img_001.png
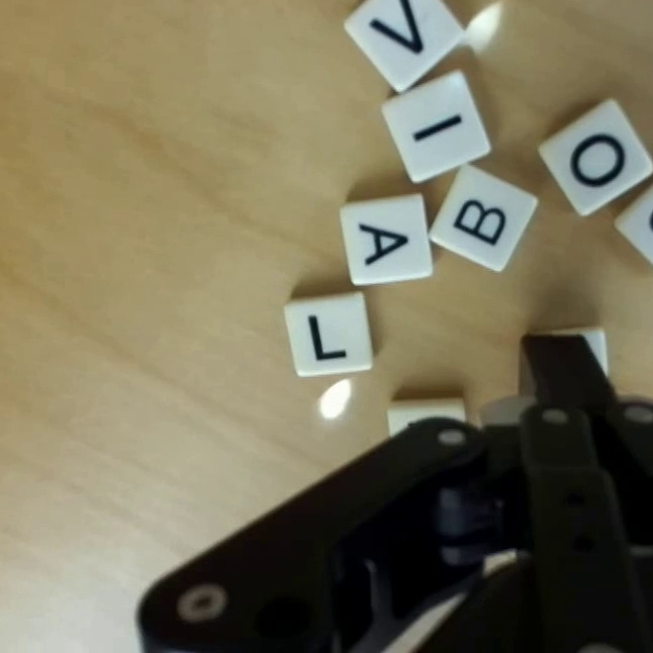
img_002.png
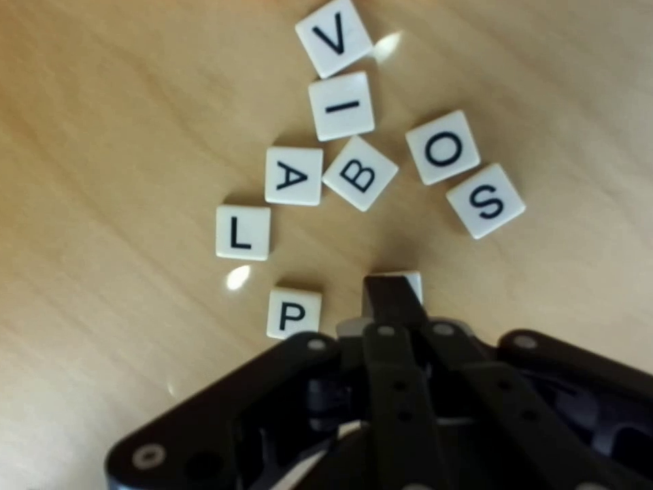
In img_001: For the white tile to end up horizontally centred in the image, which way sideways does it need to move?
Left
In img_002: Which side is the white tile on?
Right
